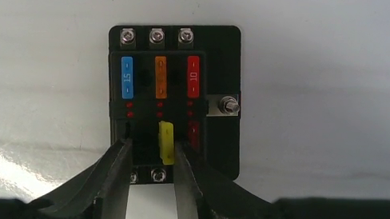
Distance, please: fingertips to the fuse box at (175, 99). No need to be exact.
0.03m
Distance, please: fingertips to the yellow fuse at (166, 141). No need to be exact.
0.01m
